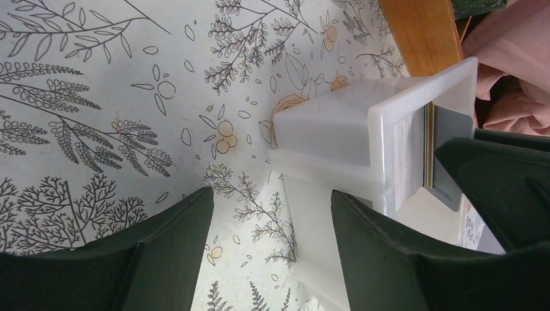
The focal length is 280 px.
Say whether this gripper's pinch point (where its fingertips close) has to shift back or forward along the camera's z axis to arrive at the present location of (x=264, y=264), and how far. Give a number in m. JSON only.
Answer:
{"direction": "forward", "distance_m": 0.041}

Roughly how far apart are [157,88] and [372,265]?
0.371ft

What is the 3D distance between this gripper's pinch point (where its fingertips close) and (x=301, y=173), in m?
0.019

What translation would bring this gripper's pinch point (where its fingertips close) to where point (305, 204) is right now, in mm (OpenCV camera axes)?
(20, 10, 23)

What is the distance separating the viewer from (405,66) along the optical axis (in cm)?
27.6

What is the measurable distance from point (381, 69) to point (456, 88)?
8.8 cm

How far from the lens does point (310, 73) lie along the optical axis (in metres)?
0.188

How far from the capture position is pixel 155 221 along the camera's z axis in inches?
3.79

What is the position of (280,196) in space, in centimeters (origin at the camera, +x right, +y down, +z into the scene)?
(0.3, 2.6, 18.9)

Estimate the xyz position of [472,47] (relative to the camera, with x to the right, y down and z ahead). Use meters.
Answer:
(0.184, -0.104, 0.258)

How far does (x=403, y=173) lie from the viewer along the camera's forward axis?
5.62 inches

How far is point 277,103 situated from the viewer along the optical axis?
0.174 metres

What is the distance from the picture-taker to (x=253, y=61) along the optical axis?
0.157 meters

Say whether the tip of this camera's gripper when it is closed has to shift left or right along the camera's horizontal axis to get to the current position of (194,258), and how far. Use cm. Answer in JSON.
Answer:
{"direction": "left", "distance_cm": 3.3}

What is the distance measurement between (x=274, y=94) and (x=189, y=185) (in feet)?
0.243

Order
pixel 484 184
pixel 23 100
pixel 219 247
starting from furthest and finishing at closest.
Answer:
pixel 219 247
pixel 484 184
pixel 23 100

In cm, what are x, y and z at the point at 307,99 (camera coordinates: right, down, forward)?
(2.1, -4.0, 19.0)

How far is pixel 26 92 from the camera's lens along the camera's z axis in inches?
3.79

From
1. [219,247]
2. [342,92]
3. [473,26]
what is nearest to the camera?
[219,247]

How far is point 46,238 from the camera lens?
107 millimetres

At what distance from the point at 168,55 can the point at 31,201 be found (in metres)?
0.079

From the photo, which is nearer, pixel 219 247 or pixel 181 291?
pixel 181 291

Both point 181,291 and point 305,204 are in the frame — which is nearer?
point 181,291

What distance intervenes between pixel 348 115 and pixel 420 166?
0.058 m

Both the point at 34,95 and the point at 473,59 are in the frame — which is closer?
the point at 34,95

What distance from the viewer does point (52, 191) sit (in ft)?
0.348
